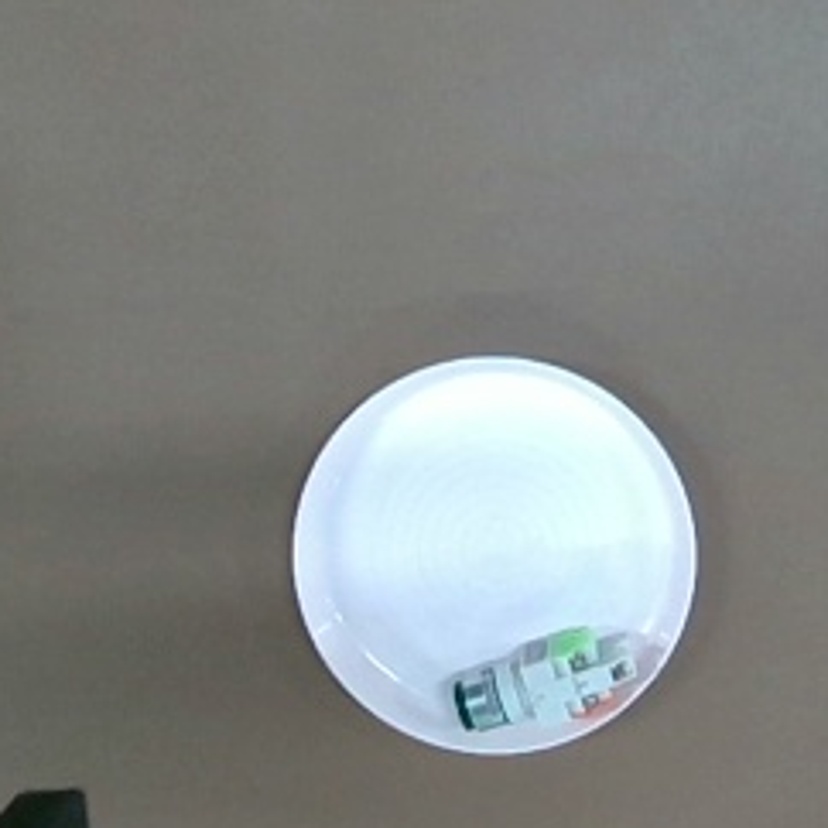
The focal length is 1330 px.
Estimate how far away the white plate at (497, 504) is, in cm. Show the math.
Physical size ~ 18.3 cm
Edge pixels: (295, 557), (692, 557)
Size in the image = 692 - 295 = 397 px
Distance = focal length * physical size / size in the image = 1330 * 18.3 / 397 = 61.3 cm
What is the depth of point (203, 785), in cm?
63.1
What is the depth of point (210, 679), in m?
0.628
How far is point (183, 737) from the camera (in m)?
0.629
